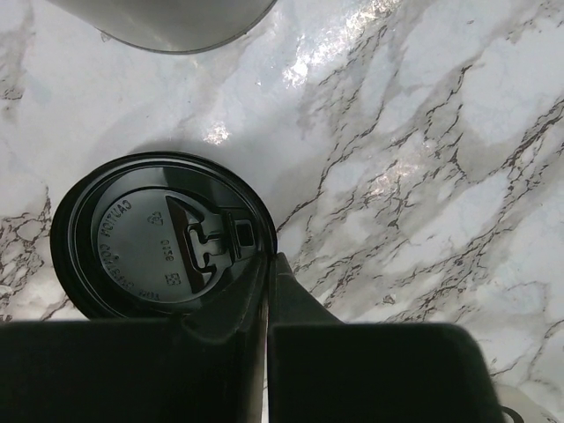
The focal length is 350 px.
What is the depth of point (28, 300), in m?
0.170
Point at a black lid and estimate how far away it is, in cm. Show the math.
Location: (157, 231)
Edges: (50, 242), (272, 224)
Size in pixels = √((272 − 50)² + (242 − 224)²) = 223 px
Physical size ≈ 9.6 cm
Distance = focal length × physical size ÷ size in pixels = 350 × 9.6 ÷ 223 = 15.1 cm
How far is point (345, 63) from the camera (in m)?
0.149
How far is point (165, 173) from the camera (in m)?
0.146
